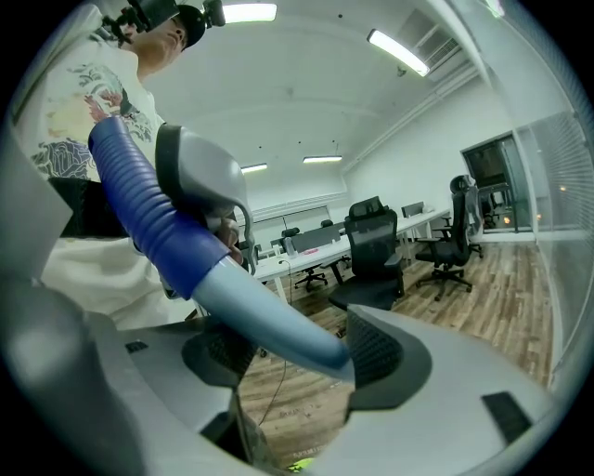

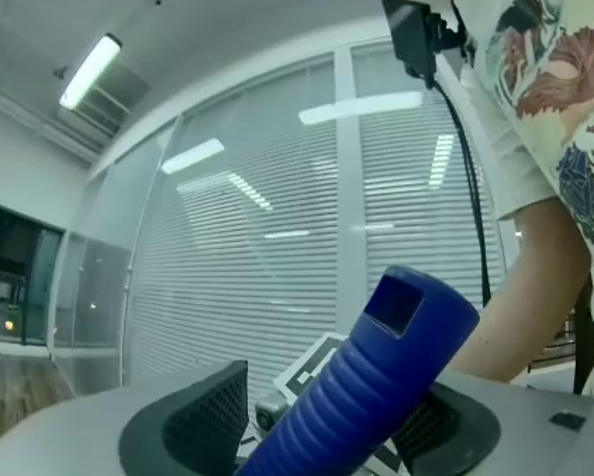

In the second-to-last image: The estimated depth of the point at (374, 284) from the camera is 1.23 meters.
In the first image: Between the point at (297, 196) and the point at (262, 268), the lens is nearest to the point at (262, 268).
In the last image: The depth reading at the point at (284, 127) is 1.06 meters.
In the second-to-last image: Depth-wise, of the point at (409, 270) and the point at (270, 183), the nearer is the point at (409, 270).
